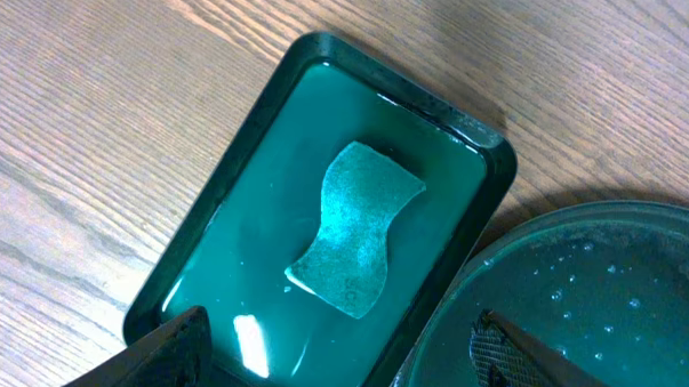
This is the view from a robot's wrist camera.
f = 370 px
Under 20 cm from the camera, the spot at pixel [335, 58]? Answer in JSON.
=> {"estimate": false}
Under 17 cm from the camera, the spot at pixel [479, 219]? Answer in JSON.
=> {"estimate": false}
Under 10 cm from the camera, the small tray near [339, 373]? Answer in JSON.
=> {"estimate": false}
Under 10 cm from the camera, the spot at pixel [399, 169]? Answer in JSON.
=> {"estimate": false}
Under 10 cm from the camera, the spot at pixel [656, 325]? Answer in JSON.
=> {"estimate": false}
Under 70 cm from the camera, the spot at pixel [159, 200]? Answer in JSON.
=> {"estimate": true}
